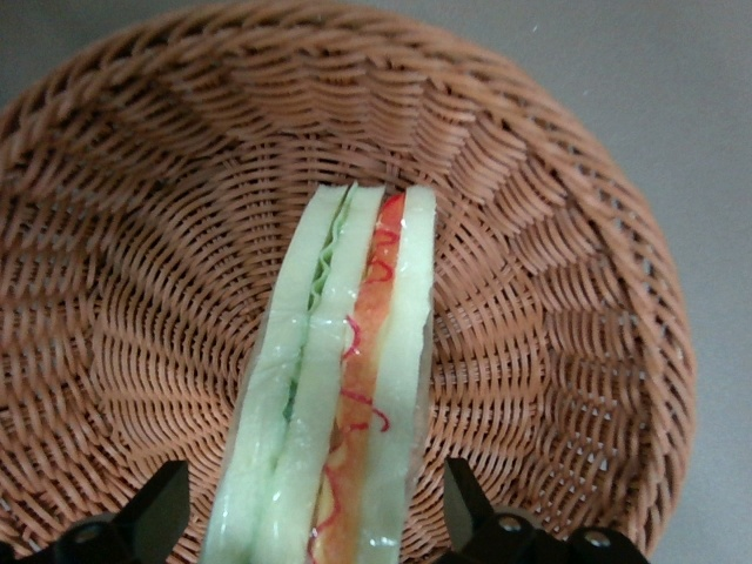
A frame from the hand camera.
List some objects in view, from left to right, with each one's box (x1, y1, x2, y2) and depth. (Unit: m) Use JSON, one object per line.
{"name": "brown wicker basket", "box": [0, 1, 694, 562], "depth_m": 0.193}
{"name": "wrapped sandwich", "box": [201, 184, 435, 564], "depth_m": 0.127}

